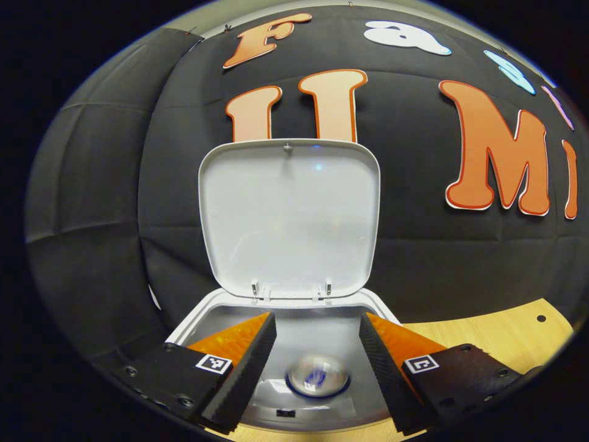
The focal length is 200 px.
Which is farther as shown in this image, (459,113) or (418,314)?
(418,314)

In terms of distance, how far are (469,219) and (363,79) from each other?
0.39 metres

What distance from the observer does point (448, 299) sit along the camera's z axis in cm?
35.8

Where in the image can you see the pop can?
(317, 376)

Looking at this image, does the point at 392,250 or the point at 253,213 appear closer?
the point at 253,213

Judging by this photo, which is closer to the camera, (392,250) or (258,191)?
(258,191)

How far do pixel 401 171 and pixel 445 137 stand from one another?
5.05 inches

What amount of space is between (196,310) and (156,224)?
43.3 centimetres

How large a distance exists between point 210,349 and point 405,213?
377 millimetres

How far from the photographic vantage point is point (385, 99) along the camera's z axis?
28.4 cm

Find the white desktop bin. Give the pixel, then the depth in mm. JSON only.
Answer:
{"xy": [189, 319], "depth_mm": 168}

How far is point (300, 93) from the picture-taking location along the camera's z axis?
346mm

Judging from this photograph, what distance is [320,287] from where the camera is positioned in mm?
243

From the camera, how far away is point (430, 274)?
1.159 ft

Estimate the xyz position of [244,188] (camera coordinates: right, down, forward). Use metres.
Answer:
(-0.056, -0.040, 0.211)

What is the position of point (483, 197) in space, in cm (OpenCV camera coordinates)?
(37.4, -5.8, 25.5)

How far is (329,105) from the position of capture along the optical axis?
1.048 ft

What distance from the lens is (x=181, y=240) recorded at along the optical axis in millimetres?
502

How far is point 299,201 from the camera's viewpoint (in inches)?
8.49
